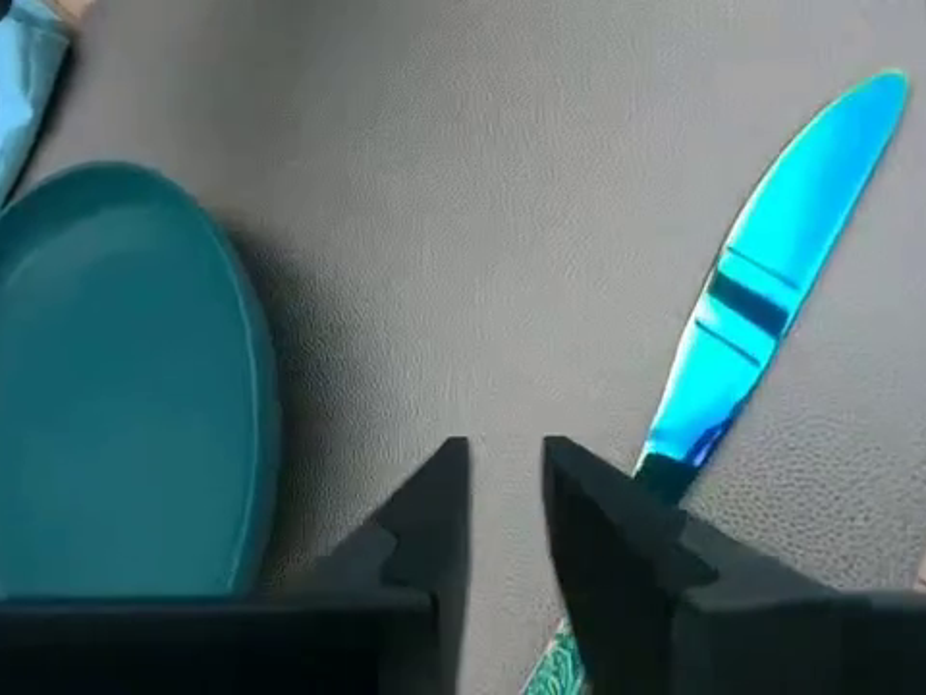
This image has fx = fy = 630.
The gap from the gripper tips to the knife @ (766, 300) is around 3.1 inches.
